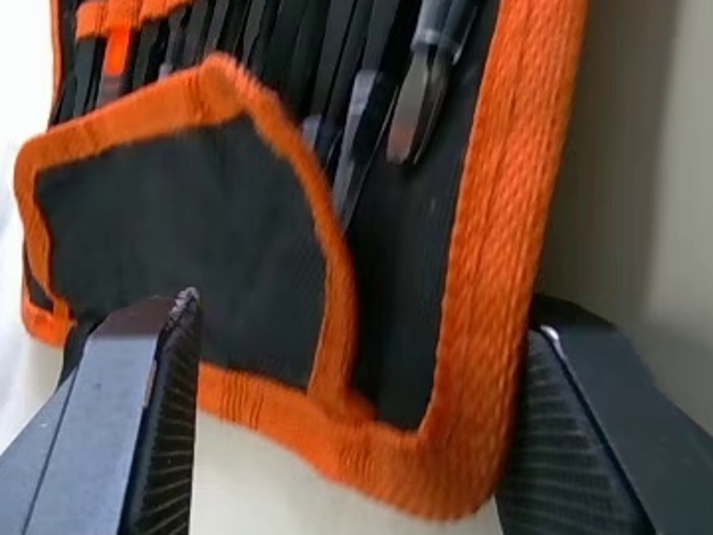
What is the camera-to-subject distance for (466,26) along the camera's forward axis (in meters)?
0.105

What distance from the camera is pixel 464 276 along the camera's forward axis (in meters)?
0.091

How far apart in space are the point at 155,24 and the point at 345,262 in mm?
110

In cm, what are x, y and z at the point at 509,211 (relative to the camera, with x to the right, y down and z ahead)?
(1.7, -0.6, 9.0)

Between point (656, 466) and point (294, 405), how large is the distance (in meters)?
0.061

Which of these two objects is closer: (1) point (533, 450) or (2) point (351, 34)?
(1) point (533, 450)

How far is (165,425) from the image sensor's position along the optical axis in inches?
2.75

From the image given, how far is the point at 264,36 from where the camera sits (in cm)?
14.9

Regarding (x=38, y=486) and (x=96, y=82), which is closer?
(x=38, y=486)

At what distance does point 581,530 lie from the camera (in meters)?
0.070

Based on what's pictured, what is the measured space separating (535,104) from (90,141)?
0.382ft

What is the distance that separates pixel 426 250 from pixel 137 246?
3.20 inches

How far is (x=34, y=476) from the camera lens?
0.202 ft

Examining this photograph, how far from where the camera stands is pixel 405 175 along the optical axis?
4.36 inches

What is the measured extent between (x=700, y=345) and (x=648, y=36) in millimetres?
40

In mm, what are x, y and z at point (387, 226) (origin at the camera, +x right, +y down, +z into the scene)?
(4, -6, 112)

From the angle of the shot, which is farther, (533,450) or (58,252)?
(58,252)

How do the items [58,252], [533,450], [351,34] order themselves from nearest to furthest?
1. [533,450]
2. [351,34]
3. [58,252]

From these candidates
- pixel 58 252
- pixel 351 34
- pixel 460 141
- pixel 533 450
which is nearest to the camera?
pixel 533 450

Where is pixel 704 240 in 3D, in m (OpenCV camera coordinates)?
(0.040, -0.003, 0.095)

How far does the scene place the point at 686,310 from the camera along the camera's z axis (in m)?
0.094

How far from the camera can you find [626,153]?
0.103m

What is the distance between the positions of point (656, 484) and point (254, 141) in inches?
3.53
